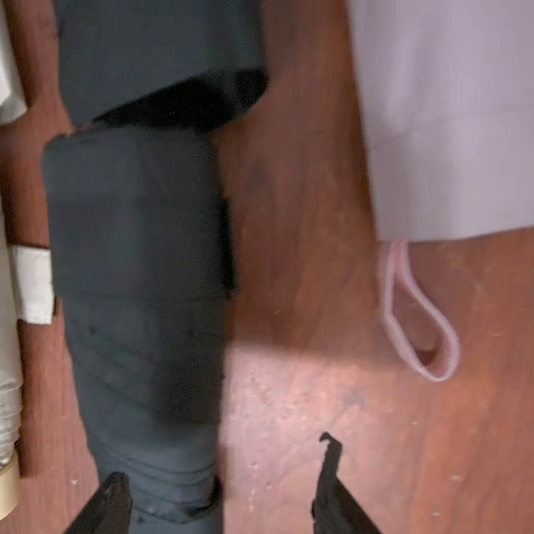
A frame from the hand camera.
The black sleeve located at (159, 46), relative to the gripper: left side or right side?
left

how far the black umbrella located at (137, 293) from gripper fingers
about 0.062 metres

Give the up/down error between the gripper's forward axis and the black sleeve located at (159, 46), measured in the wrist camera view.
0.104 metres up

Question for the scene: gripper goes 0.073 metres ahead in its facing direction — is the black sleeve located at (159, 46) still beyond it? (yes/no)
no

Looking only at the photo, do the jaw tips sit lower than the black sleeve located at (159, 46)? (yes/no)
yes

